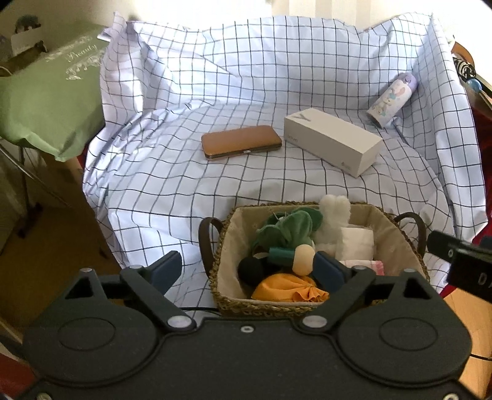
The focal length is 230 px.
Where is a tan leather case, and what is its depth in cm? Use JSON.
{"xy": [241, 146], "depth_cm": 41.4}
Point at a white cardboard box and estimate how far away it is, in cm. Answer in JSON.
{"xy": [332, 144], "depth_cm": 36.8}
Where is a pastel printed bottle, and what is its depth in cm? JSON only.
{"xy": [391, 102], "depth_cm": 46.1}
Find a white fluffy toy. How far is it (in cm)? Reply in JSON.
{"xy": [334, 212], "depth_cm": 30.3}
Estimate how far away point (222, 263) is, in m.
0.232
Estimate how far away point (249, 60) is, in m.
0.532
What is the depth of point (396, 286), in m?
0.070
